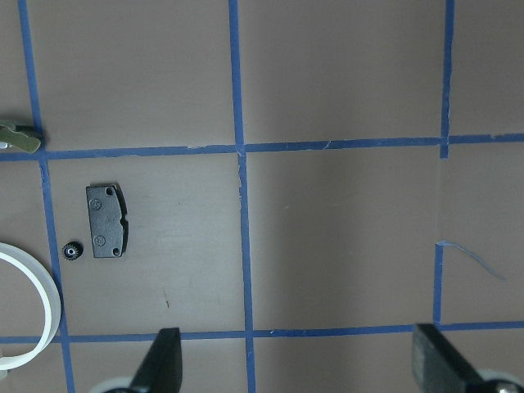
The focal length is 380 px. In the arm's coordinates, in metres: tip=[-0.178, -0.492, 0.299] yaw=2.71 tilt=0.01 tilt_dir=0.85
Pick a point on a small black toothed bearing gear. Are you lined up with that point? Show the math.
Small black toothed bearing gear: at (74, 249)
Where the gripper would land: (276, 215)
Offset right in the image ≈ -0.249 m
Offset up in the image ≈ -0.035 m
Image right, in the arm's axes = (cos(yaw), sin(yaw)) = (cos(2.71), sin(2.71)) = (-0.908, 0.418)
Image up, in the arm's axes = (-sin(yaw), cos(yaw)) = (-0.418, -0.908)
Move = offset right * image right + offset up * image up = -0.249 * (-0.908, 0.418) + (-0.035) * (-0.418, -0.908) = (0.241, -0.072) m
New position = tip + move = (-0.178, -0.492) + (0.241, -0.072) = (0.063, -0.564) m
Distance to move = sqrt(0.241^2 + (-0.072)^2) = 0.252 m
Lined up (within 0.02 m)? 0.252 >= 0.02, so no
